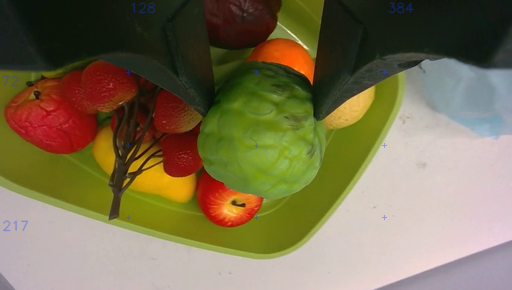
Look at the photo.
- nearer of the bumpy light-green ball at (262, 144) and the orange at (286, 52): The bumpy light-green ball.
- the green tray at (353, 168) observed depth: 30 cm.
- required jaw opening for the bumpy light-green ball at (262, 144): 6 cm.
